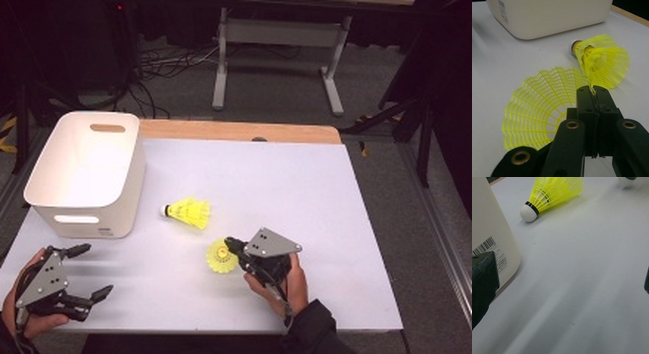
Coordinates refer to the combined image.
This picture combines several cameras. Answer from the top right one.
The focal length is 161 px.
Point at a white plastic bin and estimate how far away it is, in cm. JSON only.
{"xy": [550, 15], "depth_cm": 28.4}
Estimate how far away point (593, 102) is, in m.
0.092
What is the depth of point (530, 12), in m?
0.260
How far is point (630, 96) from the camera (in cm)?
22.3
